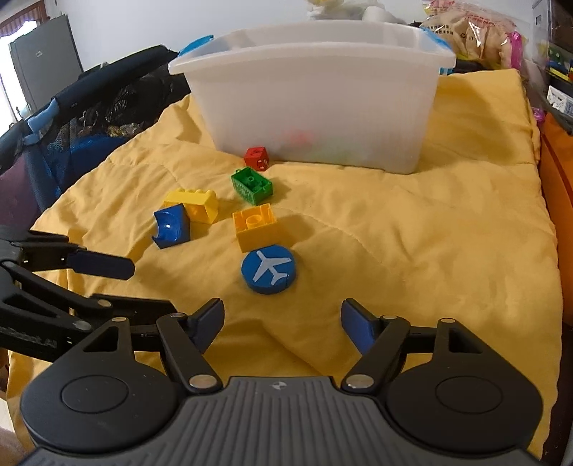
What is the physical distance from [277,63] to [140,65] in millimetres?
575

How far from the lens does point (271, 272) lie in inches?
7.34

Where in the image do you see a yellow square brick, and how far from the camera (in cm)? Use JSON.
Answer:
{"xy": [255, 227], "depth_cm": 19.9}

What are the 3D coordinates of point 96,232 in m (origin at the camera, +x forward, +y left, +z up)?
(0.251, 0.215, 0.012)

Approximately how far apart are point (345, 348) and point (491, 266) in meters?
0.135

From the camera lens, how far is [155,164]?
31.9 cm

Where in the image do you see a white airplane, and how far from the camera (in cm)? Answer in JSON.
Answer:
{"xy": [264, 264], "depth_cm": 19.2}

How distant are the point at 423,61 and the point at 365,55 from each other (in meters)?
0.045

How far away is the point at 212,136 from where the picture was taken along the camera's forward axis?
11.46 inches

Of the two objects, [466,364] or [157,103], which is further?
[157,103]

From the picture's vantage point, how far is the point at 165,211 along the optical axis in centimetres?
22.7

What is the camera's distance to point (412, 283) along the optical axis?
0.171 meters

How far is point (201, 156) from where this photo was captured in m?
0.297

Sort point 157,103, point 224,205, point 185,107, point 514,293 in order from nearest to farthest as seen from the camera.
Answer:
point 514,293, point 224,205, point 185,107, point 157,103

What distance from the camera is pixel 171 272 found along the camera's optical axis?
0.679ft

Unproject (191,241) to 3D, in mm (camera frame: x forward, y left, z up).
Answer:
(228, 83, 1)

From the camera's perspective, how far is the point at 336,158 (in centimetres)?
26.9

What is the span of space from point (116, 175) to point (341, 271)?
0.340 meters

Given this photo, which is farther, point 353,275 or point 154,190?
point 154,190
